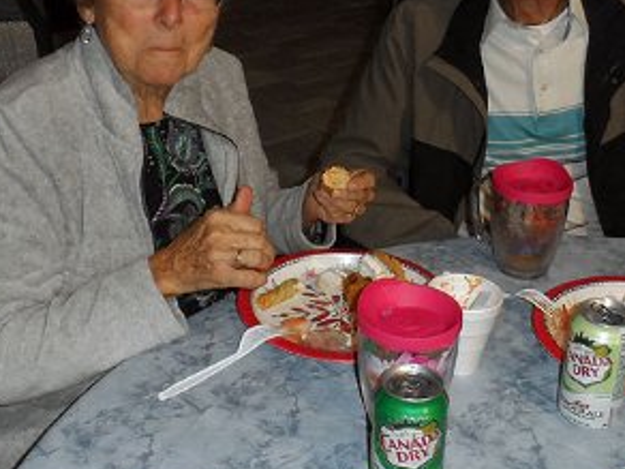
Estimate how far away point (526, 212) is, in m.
1.202
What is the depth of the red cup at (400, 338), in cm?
94.5
